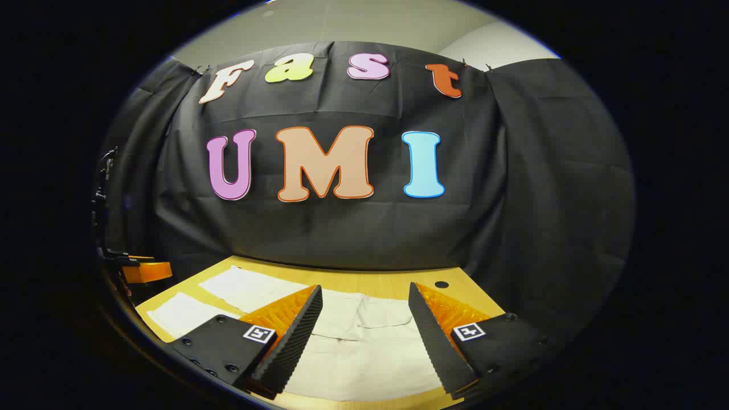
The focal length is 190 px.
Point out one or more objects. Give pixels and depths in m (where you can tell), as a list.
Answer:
- cuffs [182, 310]
- table [364, 279]: 0.590 m
- trousers [364, 336]: 0.315 m

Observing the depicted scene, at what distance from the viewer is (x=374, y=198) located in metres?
0.578

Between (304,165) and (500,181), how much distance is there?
736 millimetres

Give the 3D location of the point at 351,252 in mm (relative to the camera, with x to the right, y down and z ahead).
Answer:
(-51, 173, 627)

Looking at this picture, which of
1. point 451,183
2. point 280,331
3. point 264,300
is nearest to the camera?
point 280,331

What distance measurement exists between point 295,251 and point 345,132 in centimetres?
50.6

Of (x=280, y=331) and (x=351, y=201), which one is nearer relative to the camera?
(x=280, y=331)

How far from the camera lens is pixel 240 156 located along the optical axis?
20.33 inches

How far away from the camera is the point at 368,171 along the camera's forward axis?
1.837ft

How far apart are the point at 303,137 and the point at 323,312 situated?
592mm

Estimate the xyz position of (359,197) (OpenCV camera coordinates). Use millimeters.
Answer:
(-21, -44, 574)

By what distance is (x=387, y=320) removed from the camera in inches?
14.69

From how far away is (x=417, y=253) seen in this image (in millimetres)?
625

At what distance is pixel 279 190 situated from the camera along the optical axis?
1.849 ft

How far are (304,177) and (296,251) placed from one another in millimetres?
311

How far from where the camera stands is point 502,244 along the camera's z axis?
0.614 metres

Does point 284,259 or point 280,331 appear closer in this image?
point 280,331

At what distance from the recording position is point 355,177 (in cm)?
55.8
